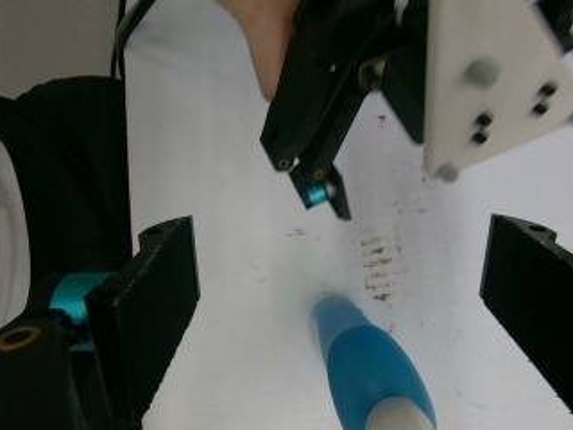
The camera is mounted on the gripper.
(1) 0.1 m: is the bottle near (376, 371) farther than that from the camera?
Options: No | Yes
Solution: Yes
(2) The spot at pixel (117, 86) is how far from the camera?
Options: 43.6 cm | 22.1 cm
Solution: 43.6 cm
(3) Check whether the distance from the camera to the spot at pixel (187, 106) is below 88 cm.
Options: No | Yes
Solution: Yes
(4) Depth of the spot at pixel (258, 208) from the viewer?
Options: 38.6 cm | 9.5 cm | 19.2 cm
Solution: 38.6 cm
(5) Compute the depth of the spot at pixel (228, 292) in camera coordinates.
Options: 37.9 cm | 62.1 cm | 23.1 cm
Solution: 37.9 cm
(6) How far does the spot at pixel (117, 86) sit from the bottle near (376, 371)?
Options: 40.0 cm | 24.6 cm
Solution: 40.0 cm
